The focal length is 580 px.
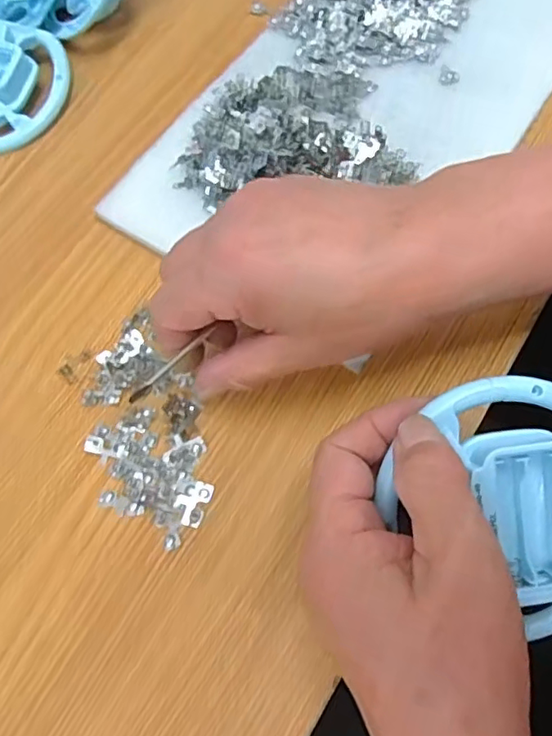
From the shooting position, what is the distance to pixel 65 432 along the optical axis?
302 mm

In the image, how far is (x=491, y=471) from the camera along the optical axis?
0.654 ft

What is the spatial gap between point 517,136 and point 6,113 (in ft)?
1.055

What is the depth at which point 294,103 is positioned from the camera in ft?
1.223

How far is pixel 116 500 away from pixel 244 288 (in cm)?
13.0

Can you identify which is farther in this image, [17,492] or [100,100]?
[100,100]

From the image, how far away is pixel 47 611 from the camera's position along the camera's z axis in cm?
26.4

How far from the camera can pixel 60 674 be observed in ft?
0.823

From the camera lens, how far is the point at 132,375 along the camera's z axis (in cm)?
30.8

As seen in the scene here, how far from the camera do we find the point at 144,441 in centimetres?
29.5

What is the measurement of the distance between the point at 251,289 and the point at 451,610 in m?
0.131

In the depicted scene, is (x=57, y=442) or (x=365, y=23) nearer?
(x=57, y=442)

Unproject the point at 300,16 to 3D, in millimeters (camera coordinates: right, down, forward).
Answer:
(18, -237, 411)

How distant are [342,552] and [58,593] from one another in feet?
0.497

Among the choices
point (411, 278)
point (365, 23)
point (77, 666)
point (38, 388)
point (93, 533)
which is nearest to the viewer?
point (411, 278)

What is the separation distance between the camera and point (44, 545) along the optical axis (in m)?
0.278

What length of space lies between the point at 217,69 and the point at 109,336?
8.58 inches

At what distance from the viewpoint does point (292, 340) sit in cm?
23.8

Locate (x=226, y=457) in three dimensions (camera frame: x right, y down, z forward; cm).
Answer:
(-2.4, 4.5, 28.7)

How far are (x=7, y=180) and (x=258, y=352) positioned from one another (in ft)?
0.774

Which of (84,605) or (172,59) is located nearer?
(84,605)

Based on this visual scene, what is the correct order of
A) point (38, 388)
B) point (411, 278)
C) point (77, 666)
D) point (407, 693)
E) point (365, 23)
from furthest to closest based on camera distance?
point (365, 23) → point (38, 388) → point (77, 666) → point (411, 278) → point (407, 693)

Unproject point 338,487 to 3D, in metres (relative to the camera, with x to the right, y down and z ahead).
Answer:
(0.023, 0.043, 0.204)
